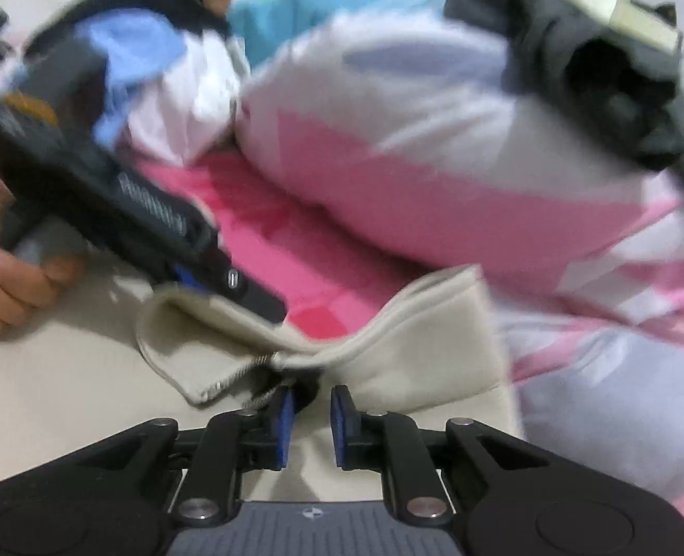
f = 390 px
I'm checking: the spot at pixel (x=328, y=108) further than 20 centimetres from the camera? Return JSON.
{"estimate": true}
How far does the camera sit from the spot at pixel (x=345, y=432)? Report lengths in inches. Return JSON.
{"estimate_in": 3.6}
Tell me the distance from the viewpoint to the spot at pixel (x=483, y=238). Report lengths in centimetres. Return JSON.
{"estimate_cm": 26.4}
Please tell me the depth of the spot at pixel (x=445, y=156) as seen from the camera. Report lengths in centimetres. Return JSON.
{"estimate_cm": 24.8}
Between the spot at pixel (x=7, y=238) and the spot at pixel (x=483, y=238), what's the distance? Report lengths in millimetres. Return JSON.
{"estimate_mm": 297}
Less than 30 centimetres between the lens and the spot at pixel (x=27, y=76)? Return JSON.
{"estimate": true}
